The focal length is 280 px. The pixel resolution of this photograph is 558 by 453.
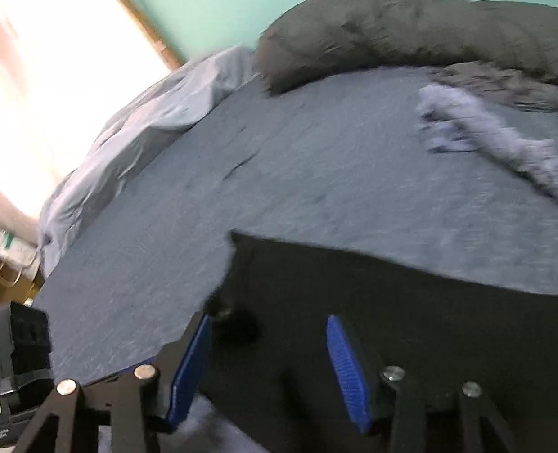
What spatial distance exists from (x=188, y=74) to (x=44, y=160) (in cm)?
105.5

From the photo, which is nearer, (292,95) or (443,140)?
(443,140)

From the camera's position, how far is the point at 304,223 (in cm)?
32.8

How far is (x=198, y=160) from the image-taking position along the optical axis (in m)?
0.64

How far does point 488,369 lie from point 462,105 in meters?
0.33

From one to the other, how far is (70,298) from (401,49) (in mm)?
943

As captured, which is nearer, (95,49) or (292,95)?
(292,95)

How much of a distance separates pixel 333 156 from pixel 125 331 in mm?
390

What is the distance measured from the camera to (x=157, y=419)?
0.06m

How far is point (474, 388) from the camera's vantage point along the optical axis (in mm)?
60

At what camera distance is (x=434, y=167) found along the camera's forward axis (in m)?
0.31

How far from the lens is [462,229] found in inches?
9.42

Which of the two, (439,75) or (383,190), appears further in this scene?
(439,75)

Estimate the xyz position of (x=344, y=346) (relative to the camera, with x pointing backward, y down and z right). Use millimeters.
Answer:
(-92, 43, 24)

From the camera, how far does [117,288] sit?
0.41m

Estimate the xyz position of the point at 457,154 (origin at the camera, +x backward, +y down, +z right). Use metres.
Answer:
(-0.299, -0.098, 0.230)

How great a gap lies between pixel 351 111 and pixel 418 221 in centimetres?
29.8

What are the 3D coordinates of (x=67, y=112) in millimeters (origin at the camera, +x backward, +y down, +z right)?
(-1216, -728, -1260)

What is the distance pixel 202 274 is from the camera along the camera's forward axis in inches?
13.11

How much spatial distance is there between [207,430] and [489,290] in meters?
0.28

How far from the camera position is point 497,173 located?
0.26 meters

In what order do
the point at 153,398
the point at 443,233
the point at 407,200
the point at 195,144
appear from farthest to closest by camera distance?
the point at 195,144 > the point at 407,200 > the point at 443,233 > the point at 153,398

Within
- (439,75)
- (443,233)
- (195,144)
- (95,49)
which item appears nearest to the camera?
(443,233)
